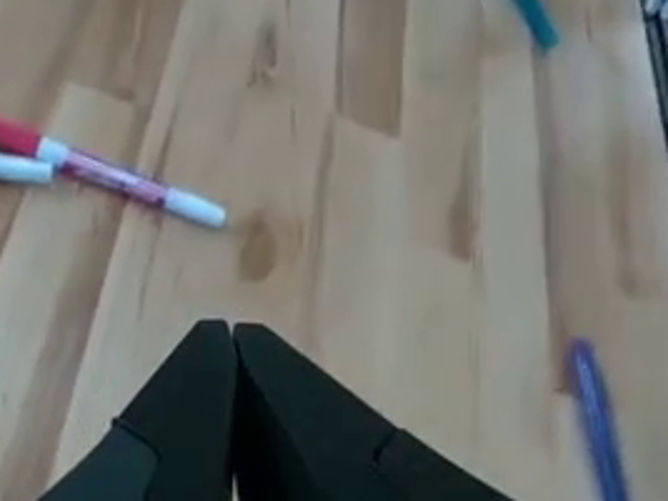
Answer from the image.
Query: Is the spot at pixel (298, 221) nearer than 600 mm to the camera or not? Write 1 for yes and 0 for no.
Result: 1
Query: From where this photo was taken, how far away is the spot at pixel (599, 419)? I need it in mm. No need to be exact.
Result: 415 mm
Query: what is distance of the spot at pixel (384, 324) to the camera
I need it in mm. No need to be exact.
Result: 390 mm
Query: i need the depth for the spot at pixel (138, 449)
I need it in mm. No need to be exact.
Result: 68 mm
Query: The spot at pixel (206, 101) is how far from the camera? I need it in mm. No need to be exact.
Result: 405 mm
